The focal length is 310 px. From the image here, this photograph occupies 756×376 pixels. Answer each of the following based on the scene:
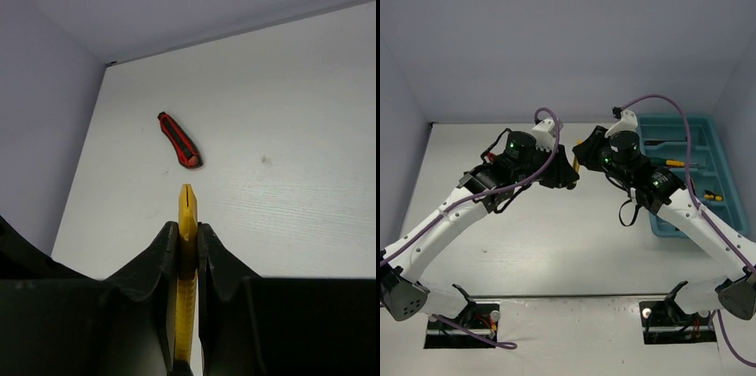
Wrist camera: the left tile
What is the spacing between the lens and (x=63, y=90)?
74.8 cm

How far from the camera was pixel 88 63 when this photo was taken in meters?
0.799

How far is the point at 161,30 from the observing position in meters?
0.658

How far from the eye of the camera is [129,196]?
62.1cm

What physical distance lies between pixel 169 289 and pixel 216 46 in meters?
0.604

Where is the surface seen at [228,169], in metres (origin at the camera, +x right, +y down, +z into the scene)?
(0.067, -0.032, 0.512)

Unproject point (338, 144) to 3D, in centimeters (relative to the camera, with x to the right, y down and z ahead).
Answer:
(20.9, -6.0, 42.5)

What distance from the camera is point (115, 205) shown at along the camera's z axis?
2.086 ft

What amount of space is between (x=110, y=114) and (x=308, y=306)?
757 millimetres

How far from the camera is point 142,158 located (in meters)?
0.631

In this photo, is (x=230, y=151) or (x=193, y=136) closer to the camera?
(x=230, y=151)

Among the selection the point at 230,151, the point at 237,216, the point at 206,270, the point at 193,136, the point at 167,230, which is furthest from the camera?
the point at 193,136

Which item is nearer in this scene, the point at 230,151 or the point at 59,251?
the point at 230,151

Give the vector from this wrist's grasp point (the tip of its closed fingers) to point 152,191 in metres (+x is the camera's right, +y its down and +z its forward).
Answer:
(-0.068, -0.013, 0.442)

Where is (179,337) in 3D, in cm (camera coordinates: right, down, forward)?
(-0.4, 7.4, 15.2)

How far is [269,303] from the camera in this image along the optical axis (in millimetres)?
33

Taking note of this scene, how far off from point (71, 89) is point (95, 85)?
0.079m

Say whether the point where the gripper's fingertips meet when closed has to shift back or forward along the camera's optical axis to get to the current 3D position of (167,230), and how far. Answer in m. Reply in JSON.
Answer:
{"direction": "back", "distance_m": 0.018}

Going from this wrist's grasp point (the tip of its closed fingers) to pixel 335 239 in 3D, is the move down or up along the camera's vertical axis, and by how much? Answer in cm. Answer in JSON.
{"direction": "down", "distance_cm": 4.6}

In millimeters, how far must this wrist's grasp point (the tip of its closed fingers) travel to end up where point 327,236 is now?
312

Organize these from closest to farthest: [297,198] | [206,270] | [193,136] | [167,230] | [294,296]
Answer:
[294,296] → [206,270] → [167,230] → [297,198] → [193,136]

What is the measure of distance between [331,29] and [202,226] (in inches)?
19.20

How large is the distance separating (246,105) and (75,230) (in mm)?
450

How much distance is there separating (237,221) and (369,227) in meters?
0.177

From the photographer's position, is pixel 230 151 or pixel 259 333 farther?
pixel 230 151

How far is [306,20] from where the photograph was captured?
51.3 cm

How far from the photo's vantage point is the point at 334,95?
448 mm
